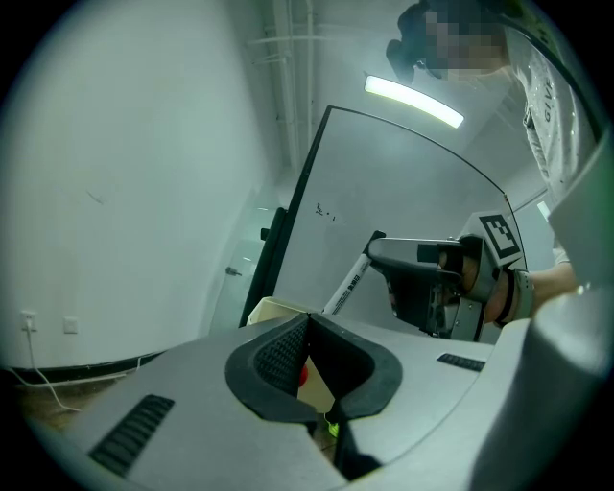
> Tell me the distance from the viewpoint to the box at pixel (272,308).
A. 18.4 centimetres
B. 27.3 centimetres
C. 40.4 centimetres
A. 18.4 centimetres
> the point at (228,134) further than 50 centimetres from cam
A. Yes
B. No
A. Yes
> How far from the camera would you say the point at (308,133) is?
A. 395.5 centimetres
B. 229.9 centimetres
B. 229.9 centimetres
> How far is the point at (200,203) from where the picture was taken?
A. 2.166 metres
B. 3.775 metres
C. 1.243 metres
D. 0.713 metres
C. 1.243 metres
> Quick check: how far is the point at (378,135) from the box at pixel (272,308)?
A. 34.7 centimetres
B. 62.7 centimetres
B. 62.7 centimetres
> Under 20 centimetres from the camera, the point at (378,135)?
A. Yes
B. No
B. No
